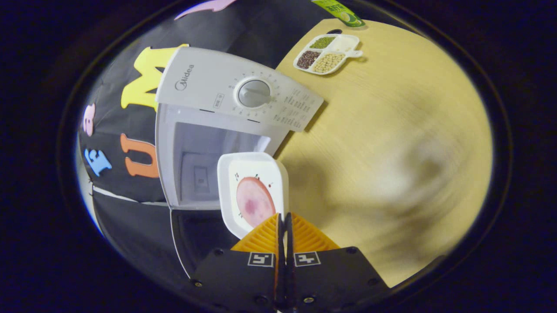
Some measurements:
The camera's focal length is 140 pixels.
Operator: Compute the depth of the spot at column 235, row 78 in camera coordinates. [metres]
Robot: 0.133
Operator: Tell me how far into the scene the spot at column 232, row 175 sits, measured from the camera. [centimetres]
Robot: 23.1
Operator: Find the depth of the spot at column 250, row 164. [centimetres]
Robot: 19.4
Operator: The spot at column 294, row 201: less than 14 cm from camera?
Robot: No.
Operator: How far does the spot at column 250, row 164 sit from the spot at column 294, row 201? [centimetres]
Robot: 13.5
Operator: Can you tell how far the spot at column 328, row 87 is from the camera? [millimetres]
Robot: 228
